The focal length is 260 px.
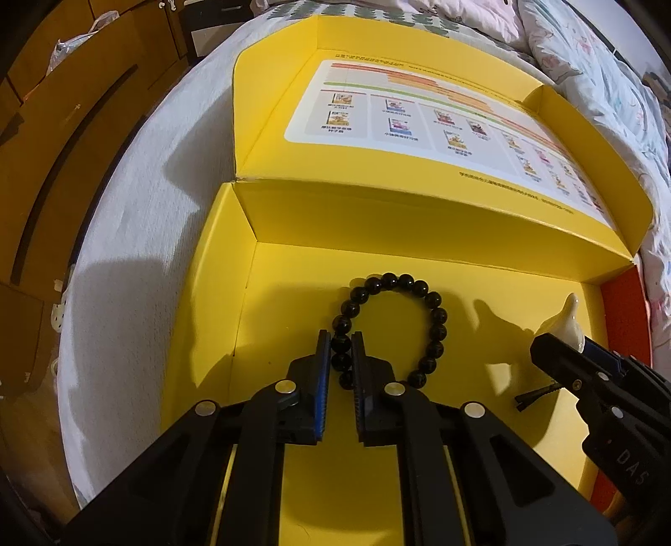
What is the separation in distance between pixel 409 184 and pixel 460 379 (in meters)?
0.107

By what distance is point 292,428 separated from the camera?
65 mm

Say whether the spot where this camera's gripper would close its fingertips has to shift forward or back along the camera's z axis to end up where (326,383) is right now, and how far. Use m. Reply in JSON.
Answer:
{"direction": "back", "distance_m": 0.044}

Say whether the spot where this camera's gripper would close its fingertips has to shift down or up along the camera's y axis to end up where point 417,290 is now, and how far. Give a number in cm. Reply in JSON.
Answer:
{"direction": "up", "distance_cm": 2.5}

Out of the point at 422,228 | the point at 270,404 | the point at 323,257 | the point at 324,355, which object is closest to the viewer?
the point at 270,404

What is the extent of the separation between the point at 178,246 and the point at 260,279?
56 mm

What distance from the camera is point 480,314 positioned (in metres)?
0.142

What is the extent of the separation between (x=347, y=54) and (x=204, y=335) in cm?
30.6

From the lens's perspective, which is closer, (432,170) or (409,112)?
(432,170)

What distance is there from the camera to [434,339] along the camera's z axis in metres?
0.132

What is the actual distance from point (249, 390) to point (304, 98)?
0.182m

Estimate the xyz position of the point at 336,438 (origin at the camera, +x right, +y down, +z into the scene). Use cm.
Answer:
(-0.1, 8.4, 11.4)

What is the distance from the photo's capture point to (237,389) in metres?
0.120

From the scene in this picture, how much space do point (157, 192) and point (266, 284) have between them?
11.5cm

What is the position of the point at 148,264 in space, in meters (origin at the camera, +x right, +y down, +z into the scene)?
(-0.120, -0.006, 0.133)

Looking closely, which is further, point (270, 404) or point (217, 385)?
point (217, 385)

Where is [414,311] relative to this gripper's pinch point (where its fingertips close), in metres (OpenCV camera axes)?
(0.044, -0.014, 0.011)

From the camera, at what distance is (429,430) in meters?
0.059

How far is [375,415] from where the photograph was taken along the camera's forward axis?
7.0 centimetres

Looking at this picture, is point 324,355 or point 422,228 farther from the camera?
point 422,228

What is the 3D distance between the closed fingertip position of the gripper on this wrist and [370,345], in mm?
18

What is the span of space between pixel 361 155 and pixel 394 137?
2.9 cm

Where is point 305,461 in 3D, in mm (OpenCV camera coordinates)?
(-16, 97, 108)

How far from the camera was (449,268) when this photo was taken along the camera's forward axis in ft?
0.502

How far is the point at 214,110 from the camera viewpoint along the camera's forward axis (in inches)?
7.13

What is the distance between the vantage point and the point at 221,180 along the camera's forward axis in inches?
5.95

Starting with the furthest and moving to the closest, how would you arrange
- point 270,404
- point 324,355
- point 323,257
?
point 323,257, point 324,355, point 270,404
